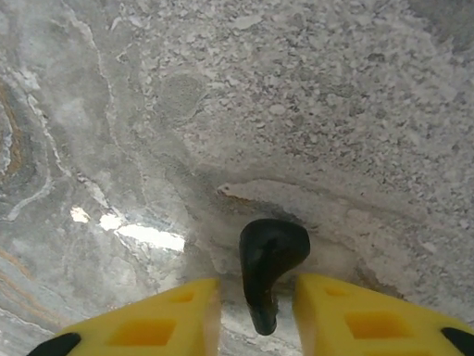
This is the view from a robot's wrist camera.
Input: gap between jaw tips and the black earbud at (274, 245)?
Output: 17 mm
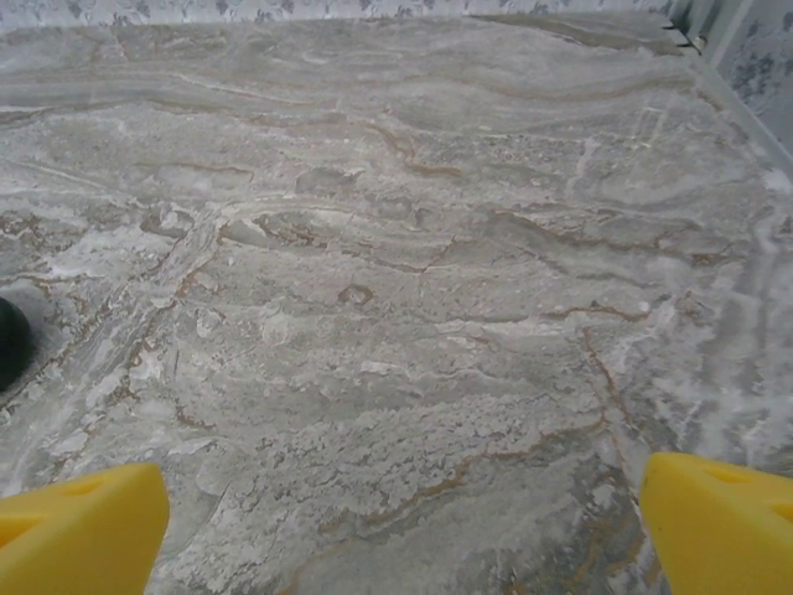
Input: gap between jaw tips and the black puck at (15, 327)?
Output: 176 mm
